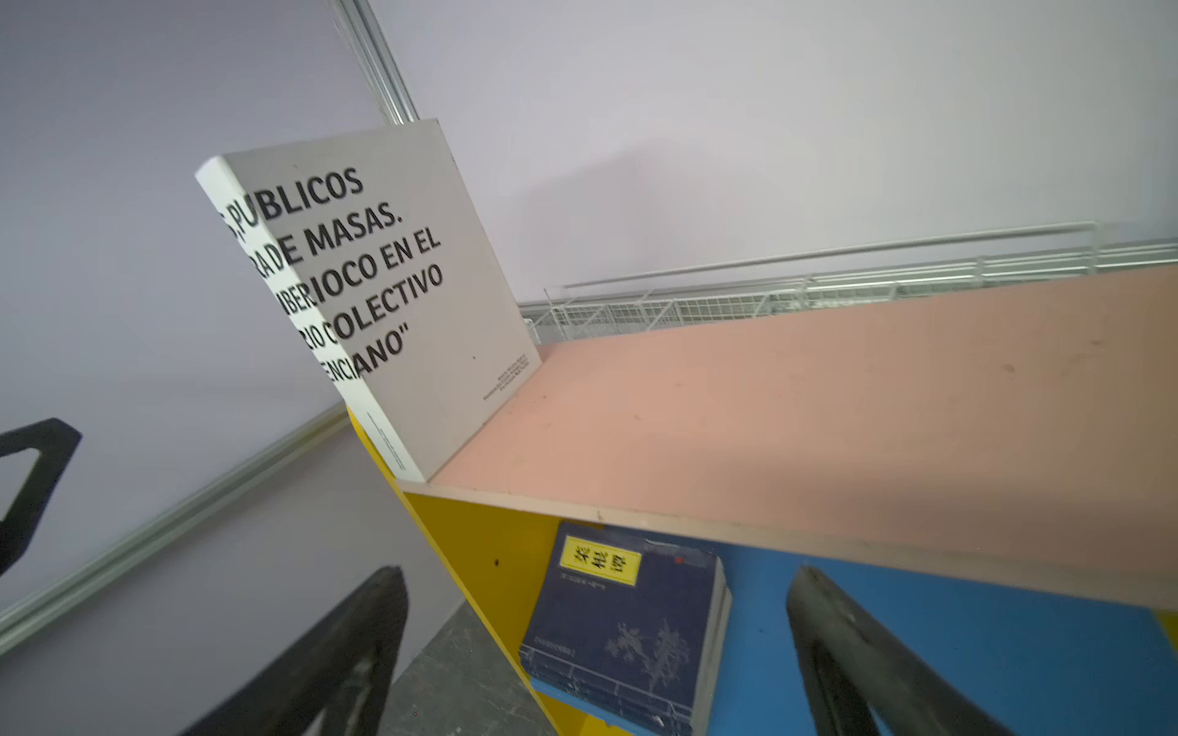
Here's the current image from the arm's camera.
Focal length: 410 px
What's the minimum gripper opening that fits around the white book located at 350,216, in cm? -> 15.4 cm
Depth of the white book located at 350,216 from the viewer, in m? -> 0.268 m
